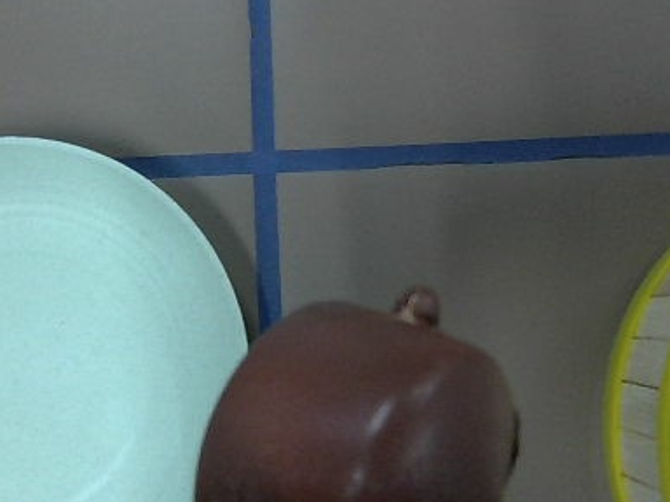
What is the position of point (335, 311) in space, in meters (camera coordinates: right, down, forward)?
(0.000, 0.011, 0.147)

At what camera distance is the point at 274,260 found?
0.346 meters

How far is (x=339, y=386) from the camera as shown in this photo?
0.418 feet

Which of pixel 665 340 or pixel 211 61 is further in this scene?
pixel 211 61

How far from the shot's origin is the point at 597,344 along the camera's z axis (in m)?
0.346

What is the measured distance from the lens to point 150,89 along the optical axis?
34.9cm

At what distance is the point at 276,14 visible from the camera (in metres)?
0.352

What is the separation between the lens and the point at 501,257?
13.66 inches

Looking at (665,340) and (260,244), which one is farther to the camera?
(260,244)

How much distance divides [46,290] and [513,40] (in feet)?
0.753

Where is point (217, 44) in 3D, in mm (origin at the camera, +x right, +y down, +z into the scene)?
(-52, -92, 351)

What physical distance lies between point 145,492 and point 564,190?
216 mm

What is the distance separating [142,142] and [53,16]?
2.79 inches

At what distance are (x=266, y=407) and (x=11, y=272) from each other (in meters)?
0.248

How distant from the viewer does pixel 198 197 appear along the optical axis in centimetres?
34.7

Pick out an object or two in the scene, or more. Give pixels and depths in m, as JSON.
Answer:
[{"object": "bun", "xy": [356, 445], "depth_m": 0.120}]

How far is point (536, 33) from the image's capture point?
0.352 m
